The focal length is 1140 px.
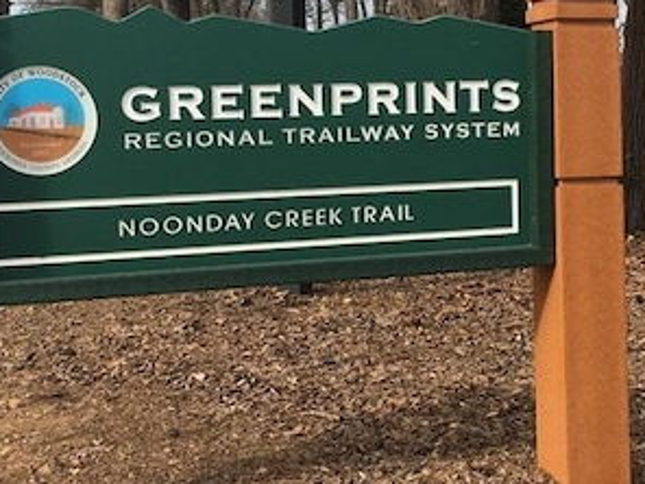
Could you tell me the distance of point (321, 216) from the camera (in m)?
3.55

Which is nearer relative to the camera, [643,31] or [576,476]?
[576,476]

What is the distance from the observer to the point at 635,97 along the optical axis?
906cm

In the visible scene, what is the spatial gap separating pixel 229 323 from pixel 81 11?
10.5 ft

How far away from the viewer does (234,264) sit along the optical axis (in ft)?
11.5

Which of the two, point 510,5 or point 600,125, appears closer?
point 600,125

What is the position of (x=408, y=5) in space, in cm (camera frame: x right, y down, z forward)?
(58, -159, 756)

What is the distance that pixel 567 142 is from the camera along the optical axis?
3662mm

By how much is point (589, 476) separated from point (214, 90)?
1.74m

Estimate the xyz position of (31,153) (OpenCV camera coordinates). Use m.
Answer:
(-0.83, -0.26, 3.34)

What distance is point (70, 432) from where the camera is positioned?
4.68m

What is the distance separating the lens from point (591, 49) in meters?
3.63

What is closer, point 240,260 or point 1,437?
point 240,260

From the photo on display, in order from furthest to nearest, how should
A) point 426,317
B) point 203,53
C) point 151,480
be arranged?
point 426,317
point 151,480
point 203,53

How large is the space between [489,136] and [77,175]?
4.25ft

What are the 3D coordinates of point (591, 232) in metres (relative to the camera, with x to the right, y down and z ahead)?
(0.88, -0.03, 3.70)

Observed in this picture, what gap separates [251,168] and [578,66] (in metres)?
1.11

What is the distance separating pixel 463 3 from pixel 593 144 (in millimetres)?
3448

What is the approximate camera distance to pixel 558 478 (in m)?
3.81

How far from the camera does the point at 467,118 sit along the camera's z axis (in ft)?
12.0

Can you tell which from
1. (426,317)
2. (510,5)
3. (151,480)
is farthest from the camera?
(510,5)

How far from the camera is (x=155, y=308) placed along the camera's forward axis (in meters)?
6.71

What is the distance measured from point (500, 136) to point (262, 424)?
164cm
